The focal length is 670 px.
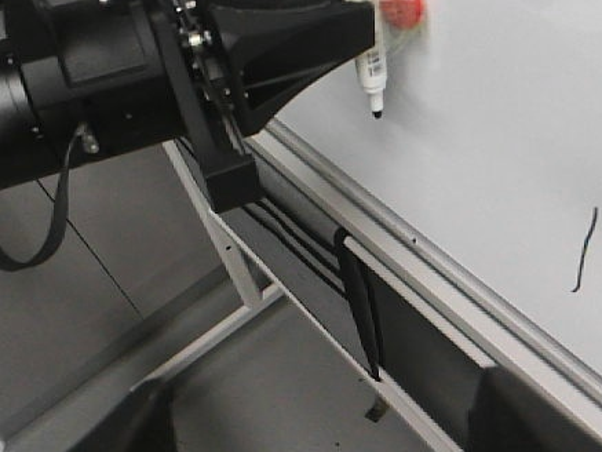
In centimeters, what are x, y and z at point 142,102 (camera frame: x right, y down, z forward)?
(-6.0, -4.7, 25.9)

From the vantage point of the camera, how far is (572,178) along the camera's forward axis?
0.917 feet

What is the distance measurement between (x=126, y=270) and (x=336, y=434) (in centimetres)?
51.1

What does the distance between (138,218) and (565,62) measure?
1083 millimetres

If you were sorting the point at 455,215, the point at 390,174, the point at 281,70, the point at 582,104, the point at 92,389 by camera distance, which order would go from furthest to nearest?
the point at 92,389, the point at 390,174, the point at 455,215, the point at 281,70, the point at 582,104

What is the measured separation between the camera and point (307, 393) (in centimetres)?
134.3

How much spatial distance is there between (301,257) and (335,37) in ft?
1.538

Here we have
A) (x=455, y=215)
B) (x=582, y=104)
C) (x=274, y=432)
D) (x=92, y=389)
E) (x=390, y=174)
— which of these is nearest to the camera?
(x=582, y=104)

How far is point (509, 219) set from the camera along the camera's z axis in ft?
1.110

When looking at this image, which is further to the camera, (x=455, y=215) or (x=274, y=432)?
(x=274, y=432)

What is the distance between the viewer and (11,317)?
121.9 cm

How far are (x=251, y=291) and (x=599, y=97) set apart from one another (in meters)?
1.164

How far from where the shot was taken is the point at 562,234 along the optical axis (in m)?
0.309

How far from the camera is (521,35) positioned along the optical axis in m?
0.256

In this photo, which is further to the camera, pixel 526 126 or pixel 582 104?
pixel 526 126

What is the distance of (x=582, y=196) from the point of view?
0.281m

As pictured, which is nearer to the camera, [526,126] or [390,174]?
[526,126]

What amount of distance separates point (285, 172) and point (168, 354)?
94.1cm

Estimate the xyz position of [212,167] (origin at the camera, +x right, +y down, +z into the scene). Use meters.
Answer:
(-0.030, -0.020, 0.233)

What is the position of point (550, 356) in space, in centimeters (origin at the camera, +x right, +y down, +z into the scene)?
(14.2, 7.4, 38.1)

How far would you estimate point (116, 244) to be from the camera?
126.0 cm

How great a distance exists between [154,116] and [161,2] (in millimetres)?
42

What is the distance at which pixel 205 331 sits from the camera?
57.52 inches
